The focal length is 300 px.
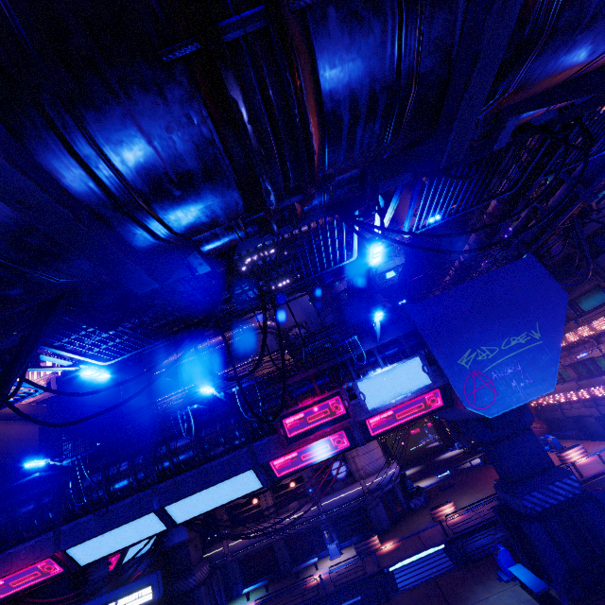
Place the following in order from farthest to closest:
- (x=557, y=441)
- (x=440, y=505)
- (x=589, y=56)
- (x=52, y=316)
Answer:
1. (x=557, y=441)
2. (x=440, y=505)
3. (x=52, y=316)
4. (x=589, y=56)

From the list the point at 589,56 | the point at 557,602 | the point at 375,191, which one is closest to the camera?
the point at 589,56

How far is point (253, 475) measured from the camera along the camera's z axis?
14.5m

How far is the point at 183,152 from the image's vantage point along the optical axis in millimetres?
1348

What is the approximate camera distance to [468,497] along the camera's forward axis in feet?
93.3

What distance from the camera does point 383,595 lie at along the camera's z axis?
19.1 meters

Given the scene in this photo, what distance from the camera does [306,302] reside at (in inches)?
2101

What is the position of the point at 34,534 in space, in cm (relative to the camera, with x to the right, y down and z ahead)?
(-1344, 1164, 1517)

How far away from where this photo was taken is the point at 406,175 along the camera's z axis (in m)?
4.77

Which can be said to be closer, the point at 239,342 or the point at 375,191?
the point at 375,191

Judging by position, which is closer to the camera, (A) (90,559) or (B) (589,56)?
(B) (589,56)

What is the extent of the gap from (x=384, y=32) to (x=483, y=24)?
387 mm

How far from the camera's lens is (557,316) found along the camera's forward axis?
574 inches

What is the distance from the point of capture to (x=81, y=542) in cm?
1412

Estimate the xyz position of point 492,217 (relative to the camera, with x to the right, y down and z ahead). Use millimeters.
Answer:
(12355, -5515, 19719)

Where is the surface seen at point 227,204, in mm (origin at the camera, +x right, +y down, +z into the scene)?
(-425, -554, 1712)

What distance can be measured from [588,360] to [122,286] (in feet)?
118

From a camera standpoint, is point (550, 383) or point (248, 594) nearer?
point (550, 383)

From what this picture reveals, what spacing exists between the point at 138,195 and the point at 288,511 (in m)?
36.5

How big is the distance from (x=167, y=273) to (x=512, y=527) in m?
20.7

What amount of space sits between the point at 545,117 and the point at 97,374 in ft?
34.9

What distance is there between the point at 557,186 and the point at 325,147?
20.0m

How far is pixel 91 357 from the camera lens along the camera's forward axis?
6.53 m
